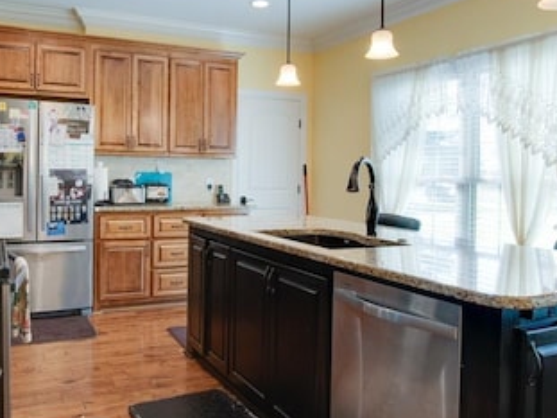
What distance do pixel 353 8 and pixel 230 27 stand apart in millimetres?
1287

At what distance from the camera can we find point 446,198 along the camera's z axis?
4.41 meters

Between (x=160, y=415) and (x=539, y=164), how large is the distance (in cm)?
284

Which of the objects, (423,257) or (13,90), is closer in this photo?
(423,257)

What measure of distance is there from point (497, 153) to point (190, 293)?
241cm

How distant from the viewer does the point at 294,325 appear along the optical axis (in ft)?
7.53

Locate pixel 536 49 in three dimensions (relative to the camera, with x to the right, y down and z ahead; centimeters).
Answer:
(168, -106, 362)

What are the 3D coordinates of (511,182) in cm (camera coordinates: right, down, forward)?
(158, -19, 380)

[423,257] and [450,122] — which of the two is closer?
[423,257]

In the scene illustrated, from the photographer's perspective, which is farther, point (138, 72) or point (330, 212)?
point (330, 212)

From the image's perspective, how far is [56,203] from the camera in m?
4.16

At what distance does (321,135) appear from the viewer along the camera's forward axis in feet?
19.5

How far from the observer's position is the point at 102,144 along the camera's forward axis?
4.62 meters

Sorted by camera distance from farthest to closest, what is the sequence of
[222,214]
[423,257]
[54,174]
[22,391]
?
[222,214] → [54,174] → [22,391] → [423,257]

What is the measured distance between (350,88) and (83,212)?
2920 mm

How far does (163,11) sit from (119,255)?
89.5 inches

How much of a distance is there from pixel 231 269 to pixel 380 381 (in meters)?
1.18

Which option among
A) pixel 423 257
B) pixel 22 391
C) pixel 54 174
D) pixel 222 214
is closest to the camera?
pixel 423 257

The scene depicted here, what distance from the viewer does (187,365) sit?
3.35 metres

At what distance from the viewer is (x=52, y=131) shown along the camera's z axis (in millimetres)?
4129

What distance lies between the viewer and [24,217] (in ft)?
13.3

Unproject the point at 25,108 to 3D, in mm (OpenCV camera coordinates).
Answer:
(-2027, -804, 4032)

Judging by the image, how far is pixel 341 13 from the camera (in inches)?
194
